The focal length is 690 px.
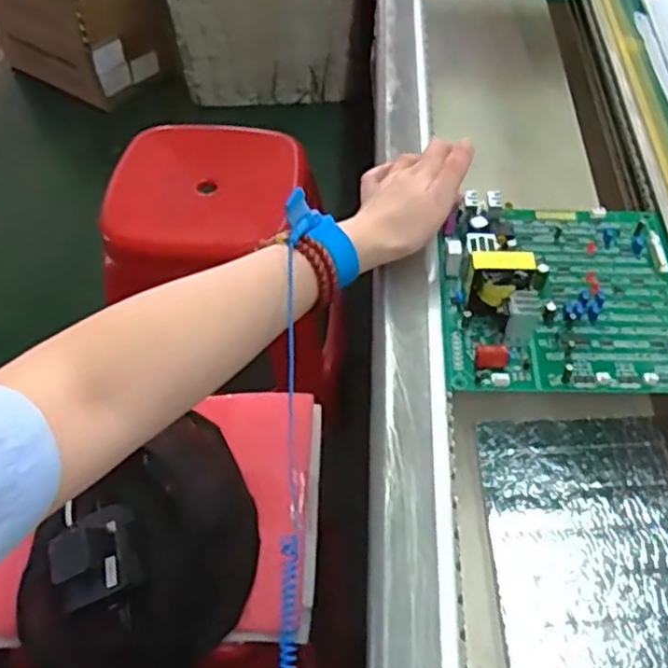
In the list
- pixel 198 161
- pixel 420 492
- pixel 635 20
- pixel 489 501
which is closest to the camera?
pixel 420 492

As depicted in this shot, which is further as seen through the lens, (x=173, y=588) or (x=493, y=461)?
(x=173, y=588)

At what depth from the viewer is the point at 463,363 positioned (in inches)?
18.64

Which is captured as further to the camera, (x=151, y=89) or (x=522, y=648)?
(x=151, y=89)

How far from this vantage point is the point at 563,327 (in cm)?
48.5

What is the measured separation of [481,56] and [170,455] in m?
0.628

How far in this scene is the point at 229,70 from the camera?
1807mm

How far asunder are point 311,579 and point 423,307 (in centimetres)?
31.7

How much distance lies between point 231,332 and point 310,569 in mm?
333

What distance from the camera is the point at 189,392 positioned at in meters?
0.408

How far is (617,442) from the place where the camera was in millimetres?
534

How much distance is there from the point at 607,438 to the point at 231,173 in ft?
2.336

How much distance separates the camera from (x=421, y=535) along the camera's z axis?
0.388 metres

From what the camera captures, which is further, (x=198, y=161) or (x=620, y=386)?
(x=198, y=161)

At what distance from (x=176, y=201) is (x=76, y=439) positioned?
2.454 ft

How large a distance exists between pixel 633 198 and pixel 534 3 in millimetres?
401

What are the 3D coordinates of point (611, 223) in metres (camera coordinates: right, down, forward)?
(0.226, -0.089, 0.545)

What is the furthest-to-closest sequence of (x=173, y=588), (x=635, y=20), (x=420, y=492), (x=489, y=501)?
(x=635, y=20) → (x=173, y=588) → (x=489, y=501) → (x=420, y=492)

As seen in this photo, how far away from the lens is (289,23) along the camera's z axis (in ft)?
5.622

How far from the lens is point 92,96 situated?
1.955 m

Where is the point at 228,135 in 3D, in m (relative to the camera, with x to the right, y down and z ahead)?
(-0.156, -0.298, 1.083)

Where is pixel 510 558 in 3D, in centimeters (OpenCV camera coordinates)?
(12.8, 16.3, 48.4)

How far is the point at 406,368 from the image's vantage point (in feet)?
1.521
